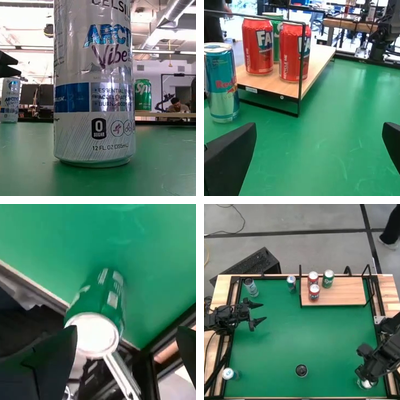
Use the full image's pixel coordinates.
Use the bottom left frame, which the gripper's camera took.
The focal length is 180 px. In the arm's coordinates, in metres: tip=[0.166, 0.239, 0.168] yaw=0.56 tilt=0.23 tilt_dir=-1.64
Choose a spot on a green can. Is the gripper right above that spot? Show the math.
Green can: pixel (99, 307)
Going straight down, the gripper lands at: (135, 255)
Gap right in the image ≈ -0.030 m
Gap up in the image ≈ -0.018 m
Image right, in the arm's axes = (cos(yaw), sin(yaw)) = (cos(0.56), sin(0.56)) = (0.847, 0.531)
Image up, in the arm's axes = (-sin(yaw), cos(yaw)) = (-0.531, 0.847)
Move = gap right * image right + gap up * image up = -0.030 * (0.847, 0.531) + (-0.018) * (-0.531, 0.847) = (-0.016, -0.031) m
New position = tip + move = (0.166, 0.239) + (-0.016, -0.031) = (0.150, 0.208) m
Distance to move = sqrt((-0.016)^2 + (-0.031)^2) = 0.035 m
Lined up (within 0.02 m)? 0.035 >= 0.02, so no
